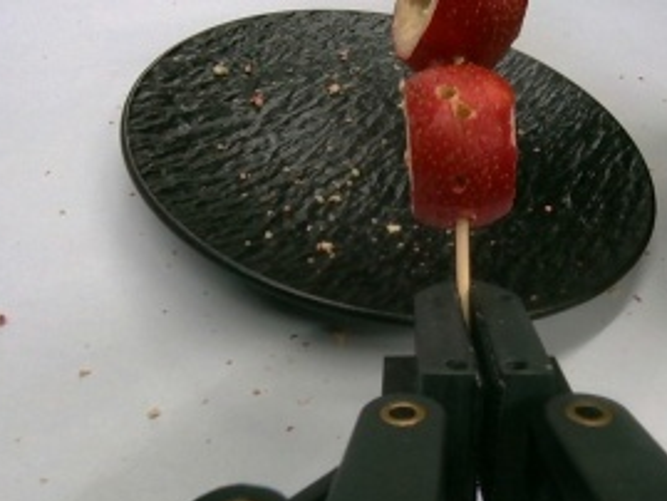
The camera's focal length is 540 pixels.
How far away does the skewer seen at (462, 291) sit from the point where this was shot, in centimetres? 10.7 cm
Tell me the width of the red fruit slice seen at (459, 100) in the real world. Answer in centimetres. 1.9 cm
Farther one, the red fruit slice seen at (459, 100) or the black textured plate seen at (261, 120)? the black textured plate
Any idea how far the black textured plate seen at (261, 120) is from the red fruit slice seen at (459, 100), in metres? 0.153 m
